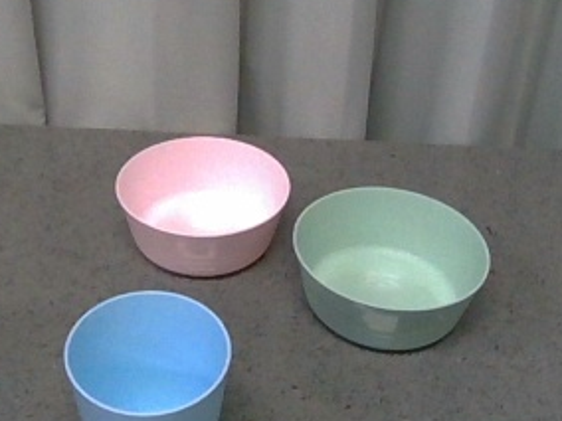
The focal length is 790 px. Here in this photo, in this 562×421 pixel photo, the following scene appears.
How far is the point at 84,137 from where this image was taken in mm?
677

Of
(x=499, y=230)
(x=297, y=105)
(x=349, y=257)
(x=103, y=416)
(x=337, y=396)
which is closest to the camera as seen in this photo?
(x=103, y=416)

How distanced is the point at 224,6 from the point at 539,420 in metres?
0.377

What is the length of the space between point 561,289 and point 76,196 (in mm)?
354

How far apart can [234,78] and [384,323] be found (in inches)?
11.65

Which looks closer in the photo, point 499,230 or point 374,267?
point 374,267

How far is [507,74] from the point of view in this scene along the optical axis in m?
0.702

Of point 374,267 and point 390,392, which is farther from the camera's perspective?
point 374,267

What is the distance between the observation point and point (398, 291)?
1.761 feet

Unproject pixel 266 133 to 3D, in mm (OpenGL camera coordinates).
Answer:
(-15, 72, -726)

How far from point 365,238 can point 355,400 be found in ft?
0.432

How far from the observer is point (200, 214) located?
59.1 cm

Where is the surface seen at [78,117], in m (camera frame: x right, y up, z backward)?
(-0.185, 0.085, -0.701)

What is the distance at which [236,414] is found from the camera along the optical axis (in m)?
0.446

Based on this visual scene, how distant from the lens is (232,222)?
1.927ft

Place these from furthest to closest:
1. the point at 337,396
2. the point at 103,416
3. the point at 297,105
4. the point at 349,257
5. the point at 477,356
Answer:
the point at 297,105
the point at 349,257
the point at 477,356
the point at 337,396
the point at 103,416

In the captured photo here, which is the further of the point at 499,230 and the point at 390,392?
the point at 499,230

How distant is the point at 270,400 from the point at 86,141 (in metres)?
0.317

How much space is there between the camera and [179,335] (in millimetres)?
408

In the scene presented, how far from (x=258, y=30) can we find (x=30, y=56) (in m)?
0.198

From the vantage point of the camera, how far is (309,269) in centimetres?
48.3

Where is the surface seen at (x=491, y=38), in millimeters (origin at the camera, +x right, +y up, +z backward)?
(172, 143, -660)

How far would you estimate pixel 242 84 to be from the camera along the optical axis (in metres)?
0.700
